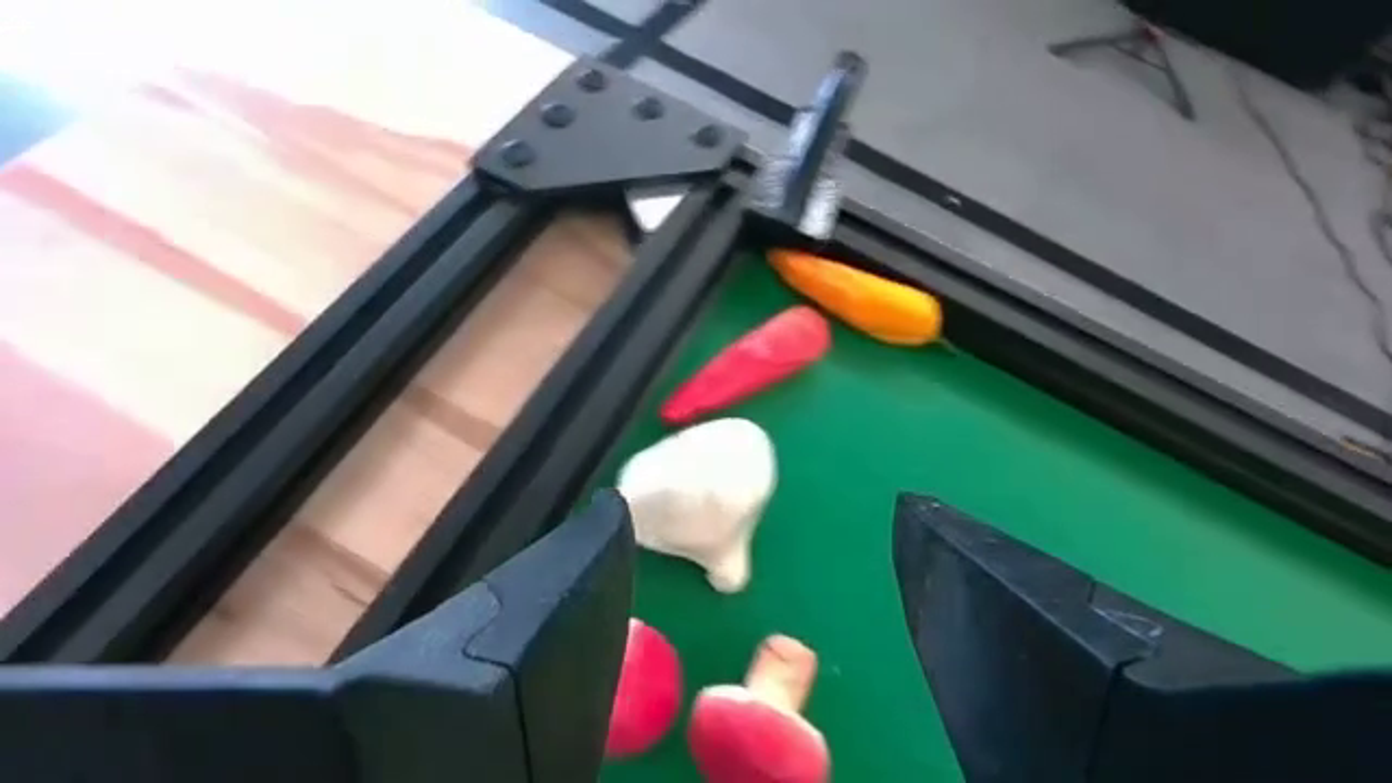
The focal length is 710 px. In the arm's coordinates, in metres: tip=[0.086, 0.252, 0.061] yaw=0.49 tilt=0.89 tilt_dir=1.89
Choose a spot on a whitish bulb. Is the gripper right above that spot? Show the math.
Whitish bulb: at (701, 494)
Spot straight below the gripper: (686, 622)
Error right in the picture ≈ -0.001 m
Error up in the picture ≈ 0.023 m
Picture right, in the arm's axes = (cos(yaw), sin(yaw)) = (cos(0.49), sin(0.49)) = (0.882, 0.471)
Picture up, in the arm's axes = (-sin(yaw), cos(yaw)) = (-0.471, 0.882)
Move = error right × picture right + error up × picture up = -0.001 × (0.882, 0.471) + 0.023 × (-0.471, 0.882) = (-0.012, 0.020) m
Target = tip + move = (0.086, 0.252) + (-0.012, 0.020) = (0.074, 0.272) m
Length of the move = √((-0.012)² + 0.020²) = 0.023 m
Lined up (within 0.02 m)? 0.023 ≥ 0.02, so no
